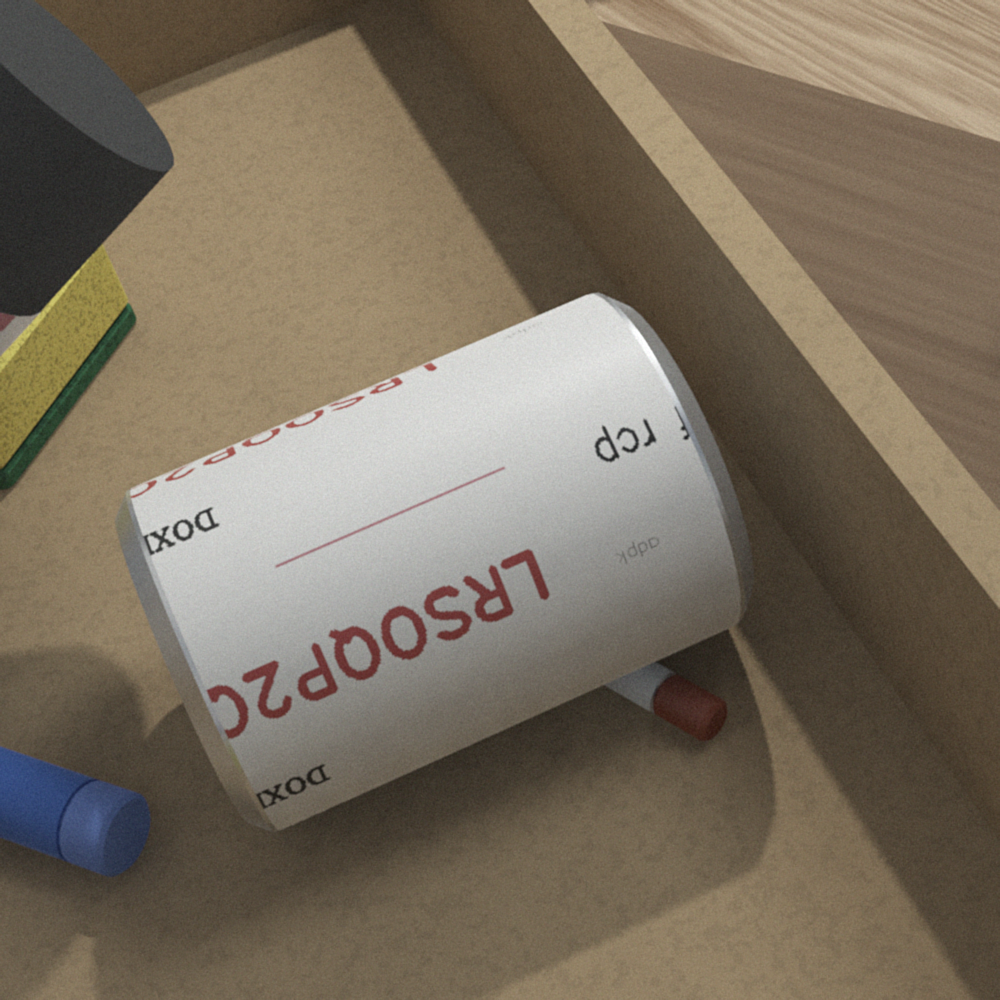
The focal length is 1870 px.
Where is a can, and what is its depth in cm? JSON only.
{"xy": [437, 558], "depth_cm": 34.1}
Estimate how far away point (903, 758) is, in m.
0.372
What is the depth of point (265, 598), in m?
0.338
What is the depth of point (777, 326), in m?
0.356
